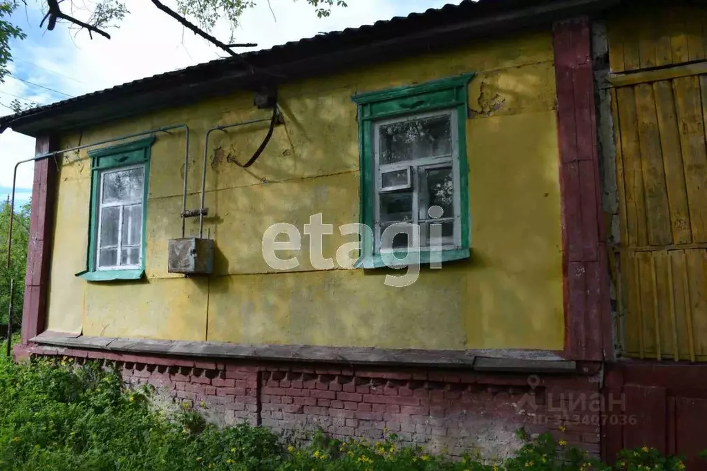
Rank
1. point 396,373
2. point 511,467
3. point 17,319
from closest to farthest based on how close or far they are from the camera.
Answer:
point 511,467
point 396,373
point 17,319

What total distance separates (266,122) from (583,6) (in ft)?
10.7

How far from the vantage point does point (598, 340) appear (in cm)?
389

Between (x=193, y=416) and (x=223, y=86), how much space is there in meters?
3.68

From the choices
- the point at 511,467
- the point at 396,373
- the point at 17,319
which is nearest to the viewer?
the point at 511,467

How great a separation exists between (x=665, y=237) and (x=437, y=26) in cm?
257

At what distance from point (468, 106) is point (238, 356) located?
3356 millimetres

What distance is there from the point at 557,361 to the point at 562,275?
2.23ft

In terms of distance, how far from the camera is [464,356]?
4285 millimetres

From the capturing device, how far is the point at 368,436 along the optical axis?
15.3 feet

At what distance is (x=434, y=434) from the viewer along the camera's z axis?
4.39 m

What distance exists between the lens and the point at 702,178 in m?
3.89

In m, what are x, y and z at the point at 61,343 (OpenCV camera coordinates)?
(-3.81, 1.41, 6.70)

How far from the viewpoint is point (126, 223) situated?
664cm

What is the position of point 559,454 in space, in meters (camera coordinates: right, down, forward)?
(1.59, 1.68, 3.94)

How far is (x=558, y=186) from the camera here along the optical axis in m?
4.21

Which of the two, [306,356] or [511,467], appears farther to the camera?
[306,356]

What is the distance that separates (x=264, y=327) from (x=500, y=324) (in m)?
2.42

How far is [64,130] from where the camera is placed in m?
7.36

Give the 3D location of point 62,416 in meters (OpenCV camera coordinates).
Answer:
(-3.07, 1.92, 5.41)

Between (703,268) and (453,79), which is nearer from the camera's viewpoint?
(703,268)

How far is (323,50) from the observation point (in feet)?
16.8

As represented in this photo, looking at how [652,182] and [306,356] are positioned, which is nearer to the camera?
[652,182]
